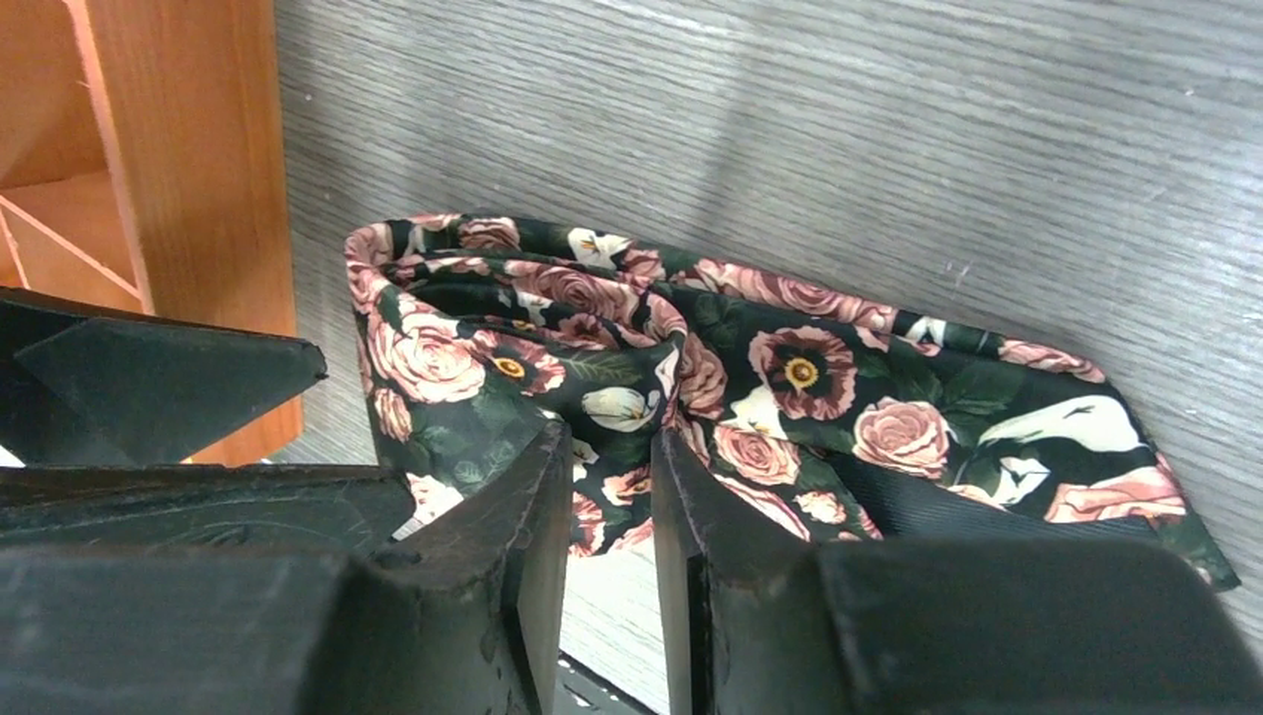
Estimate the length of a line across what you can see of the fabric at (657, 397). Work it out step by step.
True span ~ 15.8 cm
Opposite edges: (361, 368), (1154, 447)
Span in pixels = sqrt((1154 - 361)**2 + (447 - 368)**2) = 797 px
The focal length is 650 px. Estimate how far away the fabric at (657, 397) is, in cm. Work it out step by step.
Distance from the camera = focal length * true span / span in pixels = 650 * 15.8 / 797 = 12.9 cm
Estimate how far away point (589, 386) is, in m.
0.134
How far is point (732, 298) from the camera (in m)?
0.141
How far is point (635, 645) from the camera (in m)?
0.228
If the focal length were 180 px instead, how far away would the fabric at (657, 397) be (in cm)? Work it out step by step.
Distance from the camera = focal length * true span / span in pixels = 180 * 15.8 / 797 = 3.6 cm
